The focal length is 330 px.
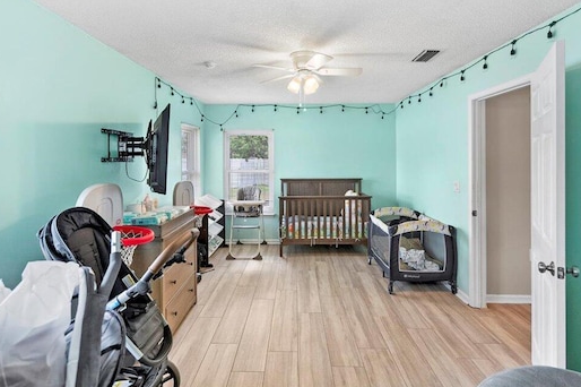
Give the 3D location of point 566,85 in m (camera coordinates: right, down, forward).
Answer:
(1.82, -0.71, 2.14)

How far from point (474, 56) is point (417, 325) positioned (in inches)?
101

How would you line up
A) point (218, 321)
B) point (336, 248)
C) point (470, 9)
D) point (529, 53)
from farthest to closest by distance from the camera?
point (336, 248)
point (218, 321)
point (529, 53)
point (470, 9)

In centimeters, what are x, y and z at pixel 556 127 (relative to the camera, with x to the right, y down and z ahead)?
(139, -35, 171)

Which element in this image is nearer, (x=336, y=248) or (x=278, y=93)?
(x=278, y=93)

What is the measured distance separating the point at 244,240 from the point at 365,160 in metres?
2.57

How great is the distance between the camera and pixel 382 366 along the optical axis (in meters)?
2.38

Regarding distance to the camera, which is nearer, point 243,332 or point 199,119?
point 243,332

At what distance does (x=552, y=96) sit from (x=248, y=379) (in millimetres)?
2482

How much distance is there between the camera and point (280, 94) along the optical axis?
4.82 m

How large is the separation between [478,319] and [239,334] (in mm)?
2175

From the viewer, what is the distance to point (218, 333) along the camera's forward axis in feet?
9.40

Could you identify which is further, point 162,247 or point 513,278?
point 513,278

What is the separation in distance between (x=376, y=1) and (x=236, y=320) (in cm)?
278

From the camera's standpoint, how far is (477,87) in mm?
3202

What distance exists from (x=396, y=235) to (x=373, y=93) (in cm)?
226

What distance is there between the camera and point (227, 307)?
338 cm

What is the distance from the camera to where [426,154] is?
4492 mm

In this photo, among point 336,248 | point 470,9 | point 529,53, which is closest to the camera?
point 470,9

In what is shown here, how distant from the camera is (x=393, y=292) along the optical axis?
3.72 m

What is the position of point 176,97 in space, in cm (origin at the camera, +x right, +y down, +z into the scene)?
(-155, -131, 446)

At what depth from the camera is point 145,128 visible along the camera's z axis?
3529mm

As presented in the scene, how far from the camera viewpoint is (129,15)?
7.15 feet
